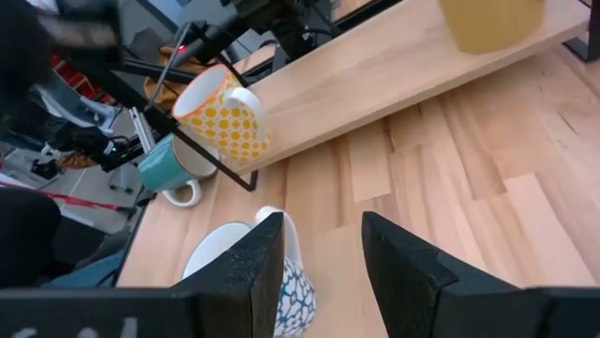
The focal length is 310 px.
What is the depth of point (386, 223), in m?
0.093
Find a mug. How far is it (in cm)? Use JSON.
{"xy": [217, 107], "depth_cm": 32.8}
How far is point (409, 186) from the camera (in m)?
0.309
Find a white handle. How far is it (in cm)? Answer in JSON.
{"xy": [238, 95], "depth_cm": 32.3}
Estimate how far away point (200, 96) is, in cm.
36.4
